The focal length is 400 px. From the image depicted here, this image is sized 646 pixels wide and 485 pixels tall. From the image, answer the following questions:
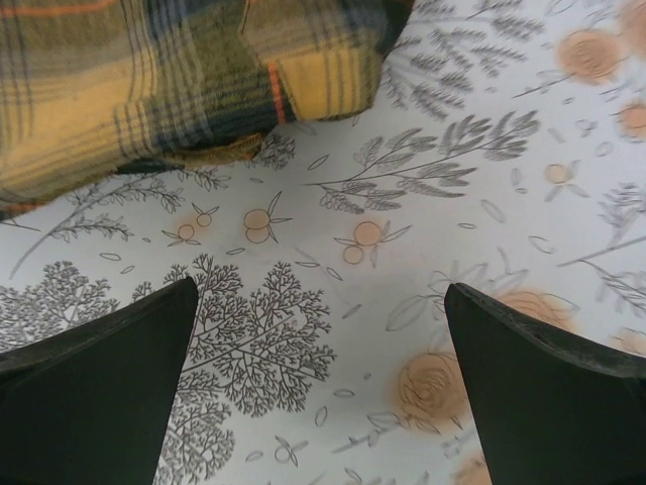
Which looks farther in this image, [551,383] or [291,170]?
[291,170]

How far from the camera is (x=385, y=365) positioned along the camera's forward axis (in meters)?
0.158

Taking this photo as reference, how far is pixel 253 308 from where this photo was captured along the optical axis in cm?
16.3

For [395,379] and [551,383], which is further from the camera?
[395,379]

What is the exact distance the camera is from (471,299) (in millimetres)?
125

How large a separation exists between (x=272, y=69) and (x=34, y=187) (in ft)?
0.263

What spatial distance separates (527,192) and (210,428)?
16.5 centimetres

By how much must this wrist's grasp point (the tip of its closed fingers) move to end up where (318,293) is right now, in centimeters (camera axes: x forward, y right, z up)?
(1.5, -0.1, -0.3)

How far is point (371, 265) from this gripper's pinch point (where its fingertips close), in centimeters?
2.9

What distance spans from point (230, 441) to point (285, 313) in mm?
52

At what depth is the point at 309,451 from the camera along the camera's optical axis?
15.1cm

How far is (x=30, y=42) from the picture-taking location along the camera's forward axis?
0.137m

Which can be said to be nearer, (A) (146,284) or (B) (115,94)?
(B) (115,94)

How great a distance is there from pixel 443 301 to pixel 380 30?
0.105 meters

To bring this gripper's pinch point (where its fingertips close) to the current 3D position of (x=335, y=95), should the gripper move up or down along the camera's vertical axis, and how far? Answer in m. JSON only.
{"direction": "up", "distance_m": 0.062}

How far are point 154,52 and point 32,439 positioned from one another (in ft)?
0.392

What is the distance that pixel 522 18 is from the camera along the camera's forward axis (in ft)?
0.637

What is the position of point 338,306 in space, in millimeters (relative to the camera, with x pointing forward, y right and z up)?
(163, 6, -27)

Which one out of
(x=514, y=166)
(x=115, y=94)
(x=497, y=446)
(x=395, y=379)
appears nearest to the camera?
(x=497, y=446)

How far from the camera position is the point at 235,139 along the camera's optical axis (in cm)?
12.8

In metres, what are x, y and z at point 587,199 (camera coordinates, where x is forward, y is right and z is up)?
(0.174, 0.117, 0.018)

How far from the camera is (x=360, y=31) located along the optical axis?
12.2 centimetres

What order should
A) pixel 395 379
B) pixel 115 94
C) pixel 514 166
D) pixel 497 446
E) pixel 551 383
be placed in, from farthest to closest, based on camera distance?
pixel 514 166
pixel 395 379
pixel 115 94
pixel 497 446
pixel 551 383

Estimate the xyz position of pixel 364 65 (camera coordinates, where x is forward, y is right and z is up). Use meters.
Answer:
(0.117, 0.012, 0.052)

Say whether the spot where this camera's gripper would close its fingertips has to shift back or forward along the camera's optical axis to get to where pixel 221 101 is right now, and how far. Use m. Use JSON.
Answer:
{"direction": "back", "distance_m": 0.034}

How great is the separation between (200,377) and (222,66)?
11.5 cm

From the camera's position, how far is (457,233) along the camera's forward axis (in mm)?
170
